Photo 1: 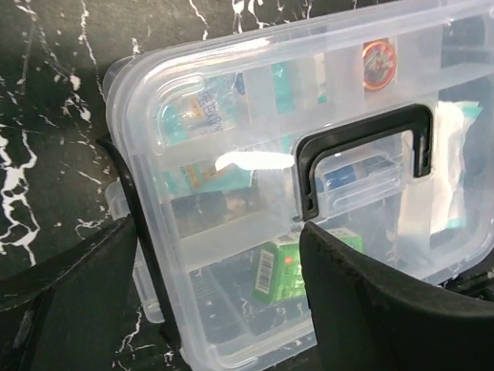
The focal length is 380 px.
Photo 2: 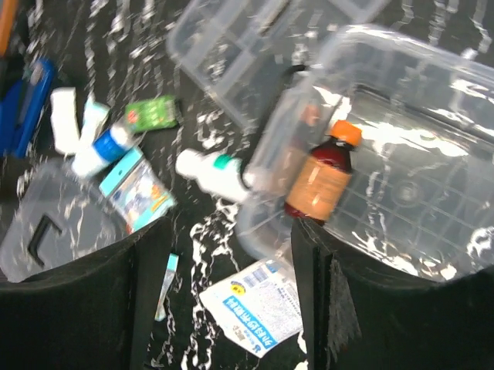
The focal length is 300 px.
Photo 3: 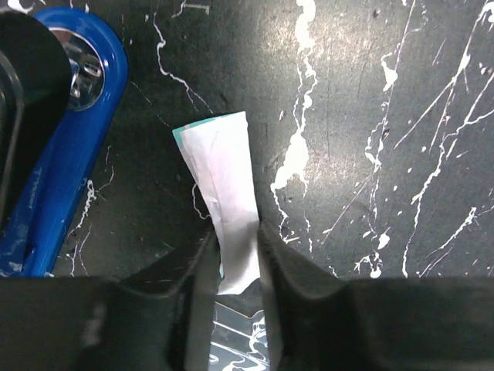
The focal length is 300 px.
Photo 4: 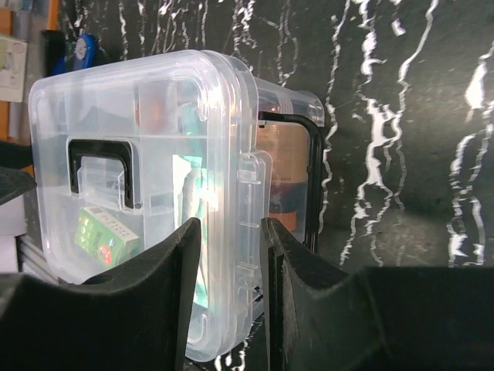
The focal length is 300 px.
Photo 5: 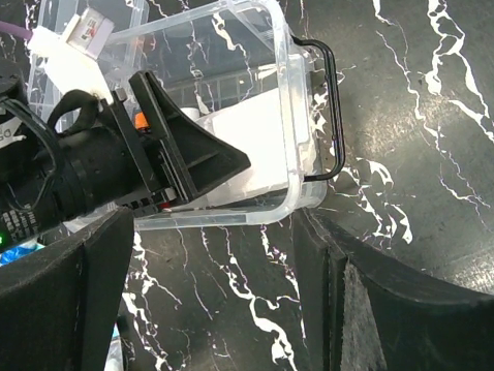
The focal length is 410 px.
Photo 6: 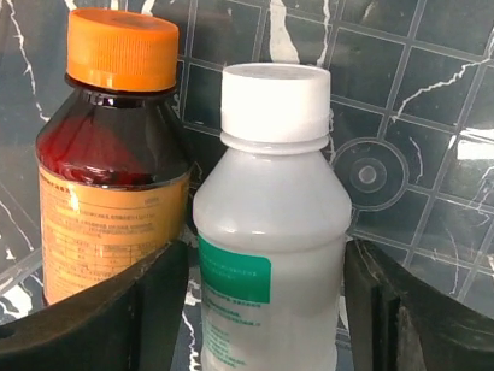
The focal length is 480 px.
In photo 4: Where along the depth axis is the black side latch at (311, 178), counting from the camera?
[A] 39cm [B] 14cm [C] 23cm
[C] 23cm
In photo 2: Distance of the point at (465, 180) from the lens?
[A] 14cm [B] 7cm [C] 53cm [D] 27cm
[D] 27cm
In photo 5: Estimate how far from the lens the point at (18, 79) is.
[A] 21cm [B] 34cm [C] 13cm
[A] 21cm
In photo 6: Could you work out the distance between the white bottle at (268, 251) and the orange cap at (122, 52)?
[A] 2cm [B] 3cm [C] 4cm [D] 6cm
[D] 6cm
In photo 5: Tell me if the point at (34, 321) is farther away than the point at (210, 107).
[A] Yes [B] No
[B] No
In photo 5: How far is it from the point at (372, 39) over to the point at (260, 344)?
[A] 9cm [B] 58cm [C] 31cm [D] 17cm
[C] 31cm
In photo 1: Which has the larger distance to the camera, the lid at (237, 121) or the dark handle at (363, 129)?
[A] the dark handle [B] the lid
[A] the dark handle
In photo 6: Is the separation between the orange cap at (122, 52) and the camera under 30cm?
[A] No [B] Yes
[B] Yes
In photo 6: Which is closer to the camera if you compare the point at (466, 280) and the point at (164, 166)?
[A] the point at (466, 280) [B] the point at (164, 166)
[B] the point at (164, 166)
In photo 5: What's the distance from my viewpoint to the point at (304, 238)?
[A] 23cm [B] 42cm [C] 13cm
[C] 13cm
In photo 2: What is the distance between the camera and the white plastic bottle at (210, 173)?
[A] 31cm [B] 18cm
[A] 31cm
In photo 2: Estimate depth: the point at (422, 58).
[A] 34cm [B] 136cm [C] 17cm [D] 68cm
[C] 17cm
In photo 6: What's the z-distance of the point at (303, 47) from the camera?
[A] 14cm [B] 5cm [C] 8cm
[A] 14cm
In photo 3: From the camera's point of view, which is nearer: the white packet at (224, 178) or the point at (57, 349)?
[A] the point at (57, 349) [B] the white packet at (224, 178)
[A] the point at (57, 349)
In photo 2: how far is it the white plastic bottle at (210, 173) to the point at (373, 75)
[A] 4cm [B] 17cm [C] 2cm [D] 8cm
[B] 17cm
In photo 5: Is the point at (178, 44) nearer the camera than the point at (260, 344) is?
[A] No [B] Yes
[B] Yes
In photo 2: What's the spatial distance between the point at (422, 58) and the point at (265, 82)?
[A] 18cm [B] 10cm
[A] 18cm
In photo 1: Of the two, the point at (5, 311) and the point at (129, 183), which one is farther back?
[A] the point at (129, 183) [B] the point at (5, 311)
[A] the point at (129, 183)
